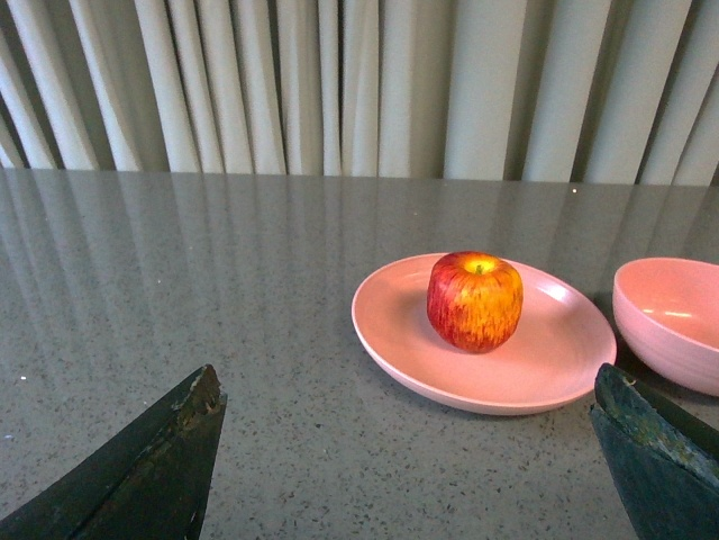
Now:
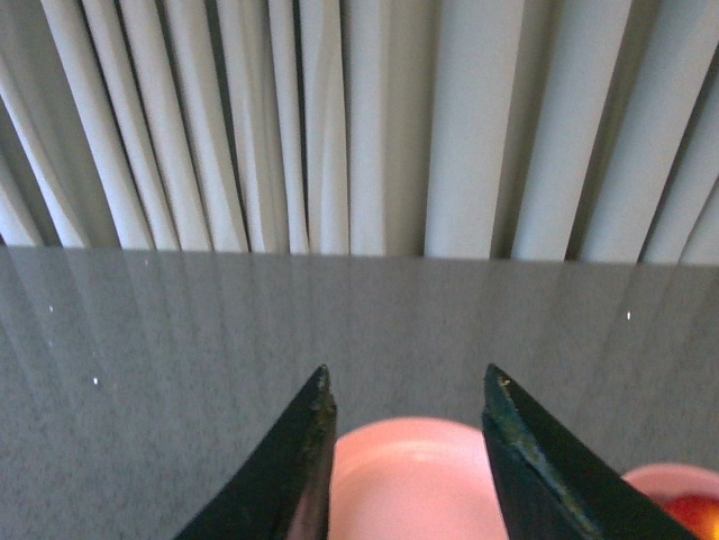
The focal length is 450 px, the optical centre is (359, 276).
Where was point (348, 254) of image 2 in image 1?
[376, 176]
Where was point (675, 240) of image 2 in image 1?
[668, 163]
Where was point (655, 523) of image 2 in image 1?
on the gripper
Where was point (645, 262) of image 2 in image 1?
[642, 184]
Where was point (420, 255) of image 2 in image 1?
[440, 178]
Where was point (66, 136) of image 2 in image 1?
[129, 68]
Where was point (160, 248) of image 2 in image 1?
[206, 171]
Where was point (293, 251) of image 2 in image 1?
[327, 174]
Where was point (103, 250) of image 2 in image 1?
[155, 177]
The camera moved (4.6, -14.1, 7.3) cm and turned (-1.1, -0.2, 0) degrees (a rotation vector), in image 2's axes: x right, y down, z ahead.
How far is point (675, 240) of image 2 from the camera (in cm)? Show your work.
Same point in image 1: (668, 163)
Lens distortion: small
Without the rotation = (668, 163) rotated by (1.1, 0.2, 0) degrees = (672, 153)
Shift in y = 153 - 240 = -87 px
Pixels from centre = 153 - 276 = -123 px
Depth = (focal length · move down - pixels from centre · move ahead) / shift = (450 · (-14.1) - (-123) · 7.3) / (-87) = (-6345 - (-897.9)) / (-87) = -5447.1 / (-87) = 62.6 cm
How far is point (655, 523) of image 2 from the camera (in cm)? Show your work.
Same point in image 1: it moves with the camera, so can't triangulate
Depth by eye ≈ 5.9 cm
